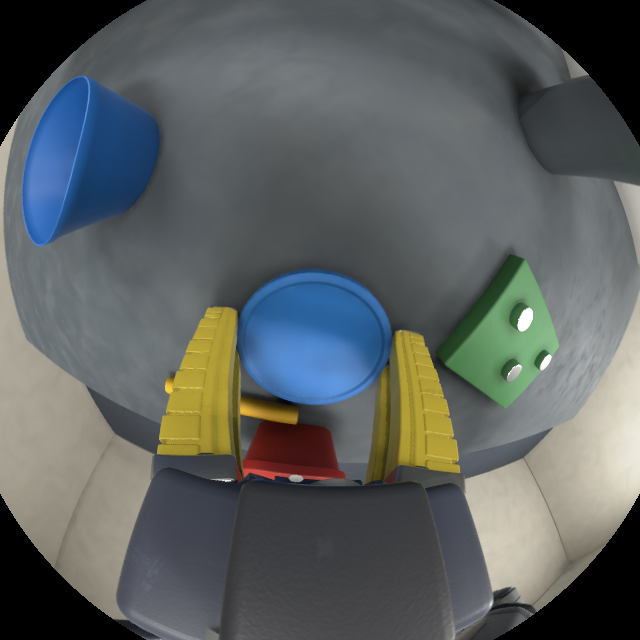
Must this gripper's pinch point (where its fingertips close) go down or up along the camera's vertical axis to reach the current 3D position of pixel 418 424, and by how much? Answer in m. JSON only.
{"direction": "down", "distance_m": 0.020}

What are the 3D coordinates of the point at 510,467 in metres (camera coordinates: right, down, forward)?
(4.005, 3.101, 2.591)

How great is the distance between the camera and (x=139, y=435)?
180.9 centimetres

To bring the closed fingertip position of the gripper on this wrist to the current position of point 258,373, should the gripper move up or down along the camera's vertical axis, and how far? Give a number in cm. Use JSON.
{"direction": "down", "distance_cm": 2.0}

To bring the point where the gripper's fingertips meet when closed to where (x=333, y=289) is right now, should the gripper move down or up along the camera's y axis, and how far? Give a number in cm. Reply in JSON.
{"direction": "up", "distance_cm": 3.6}

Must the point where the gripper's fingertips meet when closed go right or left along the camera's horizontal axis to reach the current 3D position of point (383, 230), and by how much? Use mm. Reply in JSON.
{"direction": "right", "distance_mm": 41}

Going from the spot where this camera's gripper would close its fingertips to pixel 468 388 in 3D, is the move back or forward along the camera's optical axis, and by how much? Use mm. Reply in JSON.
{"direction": "forward", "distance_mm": 31}

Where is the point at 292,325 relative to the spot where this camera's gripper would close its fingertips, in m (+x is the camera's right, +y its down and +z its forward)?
(-0.012, -0.015, -0.012)

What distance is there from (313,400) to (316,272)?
99 millimetres

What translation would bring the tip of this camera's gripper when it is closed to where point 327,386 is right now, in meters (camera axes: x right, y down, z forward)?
(0.010, 0.031, 0.011)

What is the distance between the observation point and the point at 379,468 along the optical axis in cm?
8.0

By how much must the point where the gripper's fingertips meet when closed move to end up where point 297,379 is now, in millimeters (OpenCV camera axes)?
(-12, 25, 8)

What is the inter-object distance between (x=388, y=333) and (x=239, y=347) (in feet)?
0.32

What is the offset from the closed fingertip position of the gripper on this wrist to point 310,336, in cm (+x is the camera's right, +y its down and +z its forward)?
(-0.2, -0.8, -0.8)

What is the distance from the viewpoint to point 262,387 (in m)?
0.16

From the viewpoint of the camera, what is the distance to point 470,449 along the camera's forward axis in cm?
24.6

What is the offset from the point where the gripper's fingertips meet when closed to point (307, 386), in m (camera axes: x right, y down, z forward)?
(-0.005, 0.031, 0.011)

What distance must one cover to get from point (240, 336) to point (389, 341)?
97mm

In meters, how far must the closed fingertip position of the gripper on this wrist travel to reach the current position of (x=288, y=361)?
0.02

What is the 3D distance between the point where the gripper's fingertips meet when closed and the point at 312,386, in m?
0.03
